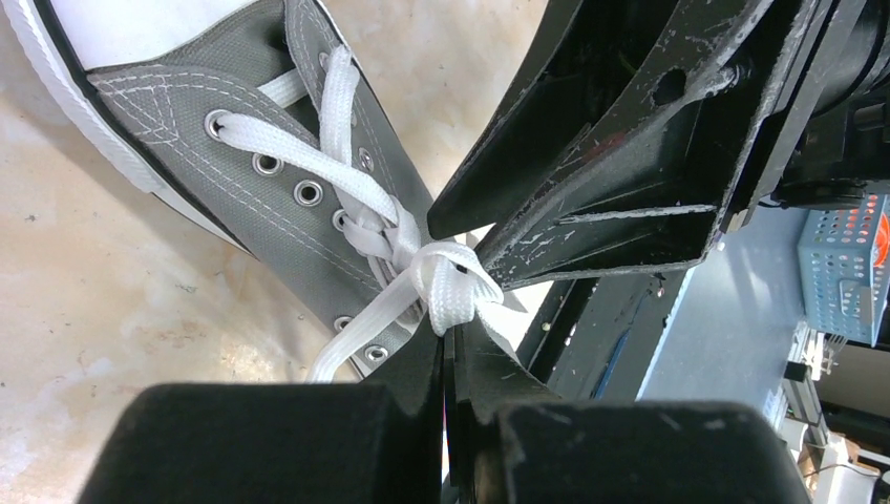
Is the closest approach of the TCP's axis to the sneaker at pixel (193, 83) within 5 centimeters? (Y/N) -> N
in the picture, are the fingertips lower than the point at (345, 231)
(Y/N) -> Y
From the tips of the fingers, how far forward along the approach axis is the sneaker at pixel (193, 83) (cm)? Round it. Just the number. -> 3
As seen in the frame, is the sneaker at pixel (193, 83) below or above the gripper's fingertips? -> above
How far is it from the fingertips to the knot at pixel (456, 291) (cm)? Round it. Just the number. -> 2
